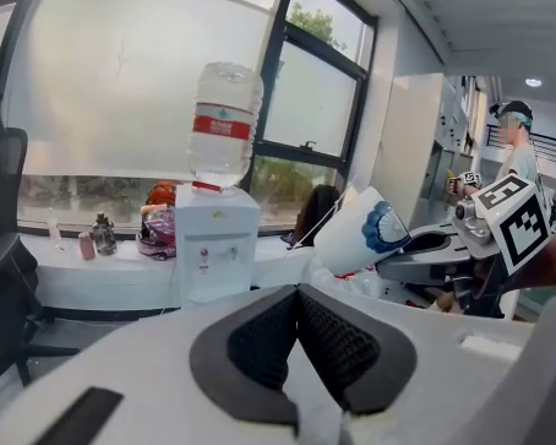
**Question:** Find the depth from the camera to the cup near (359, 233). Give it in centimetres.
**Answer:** 17.7 cm

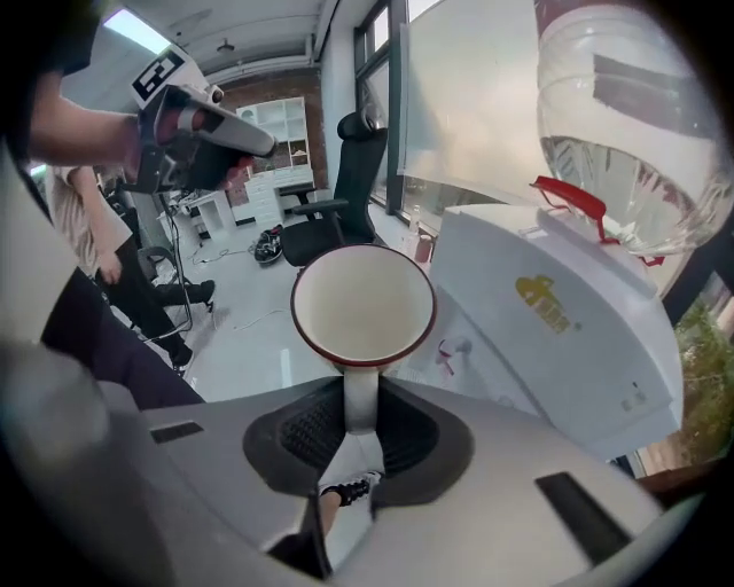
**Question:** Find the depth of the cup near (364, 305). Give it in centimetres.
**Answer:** 10.5 cm

